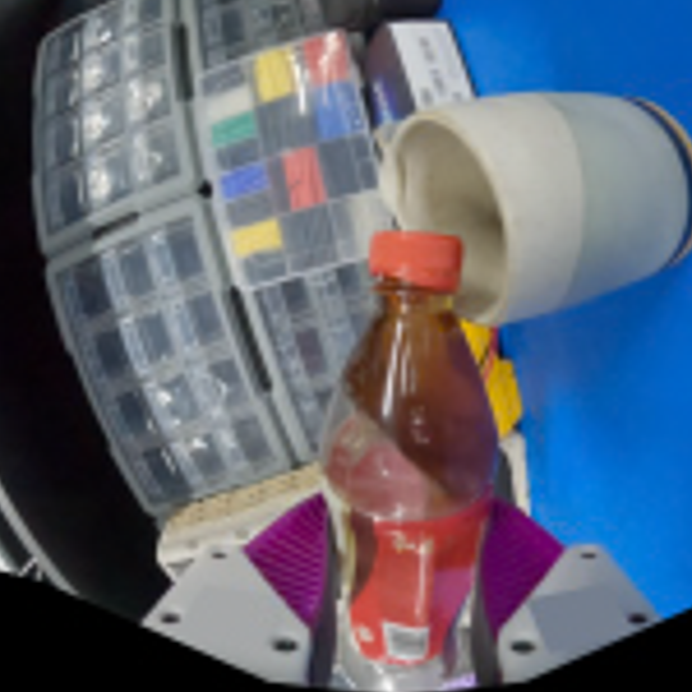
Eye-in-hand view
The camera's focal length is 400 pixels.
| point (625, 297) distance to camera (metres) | 0.17 |
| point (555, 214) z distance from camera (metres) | 0.09 |
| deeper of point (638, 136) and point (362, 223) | point (362, 223) |
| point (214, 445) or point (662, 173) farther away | point (214, 445) |
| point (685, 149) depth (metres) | 0.09 |
